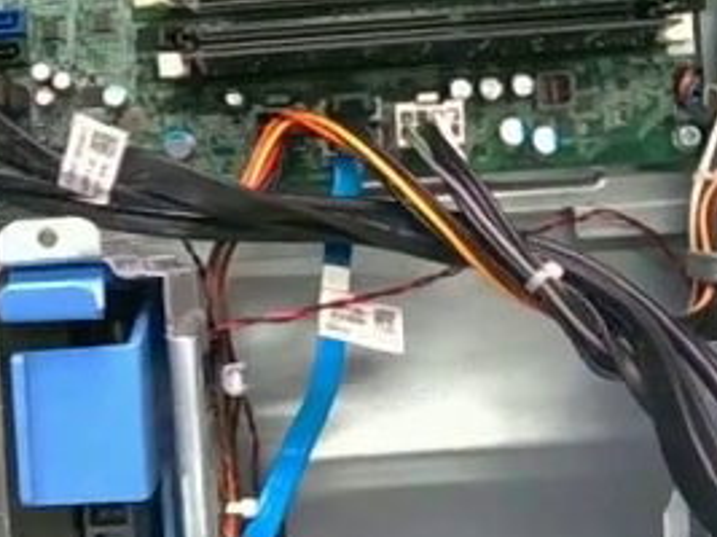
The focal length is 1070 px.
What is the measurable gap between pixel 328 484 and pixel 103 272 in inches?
7.01

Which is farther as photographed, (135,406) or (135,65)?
(135,65)

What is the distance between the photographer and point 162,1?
297 mm

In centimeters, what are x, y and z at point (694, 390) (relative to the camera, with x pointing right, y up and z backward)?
(7.3, -2.7, -24.5)

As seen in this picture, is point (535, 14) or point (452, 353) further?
point (452, 353)

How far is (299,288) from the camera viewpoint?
335 millimetres

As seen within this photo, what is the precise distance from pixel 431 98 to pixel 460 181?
0.036 meters

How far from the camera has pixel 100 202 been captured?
254 mm

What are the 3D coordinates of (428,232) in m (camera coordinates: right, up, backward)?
(0.017, 0.009, -0.274)

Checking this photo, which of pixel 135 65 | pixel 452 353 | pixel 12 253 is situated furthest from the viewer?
pixel 452 353

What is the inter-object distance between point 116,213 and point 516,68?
0.433 feet

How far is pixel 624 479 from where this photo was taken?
13.63 inches

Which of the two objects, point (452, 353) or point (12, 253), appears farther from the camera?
point (452, 353)

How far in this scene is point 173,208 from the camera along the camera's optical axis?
0.832ft

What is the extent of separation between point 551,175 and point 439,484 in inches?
4.02

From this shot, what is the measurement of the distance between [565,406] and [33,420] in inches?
8.23

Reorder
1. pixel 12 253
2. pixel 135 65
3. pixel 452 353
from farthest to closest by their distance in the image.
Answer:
pixel 452 353, pixel 135 65, pixel 12 253

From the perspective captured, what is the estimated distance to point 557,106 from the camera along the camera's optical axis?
12.60 inches

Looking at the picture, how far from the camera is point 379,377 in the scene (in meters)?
0.340

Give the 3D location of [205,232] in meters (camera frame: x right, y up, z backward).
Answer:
(-0.038, 0.009, -0.259)

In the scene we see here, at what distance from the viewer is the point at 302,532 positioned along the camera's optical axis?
33.8 centimetres

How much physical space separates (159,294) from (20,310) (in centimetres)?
2.8

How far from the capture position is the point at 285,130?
0.939ft
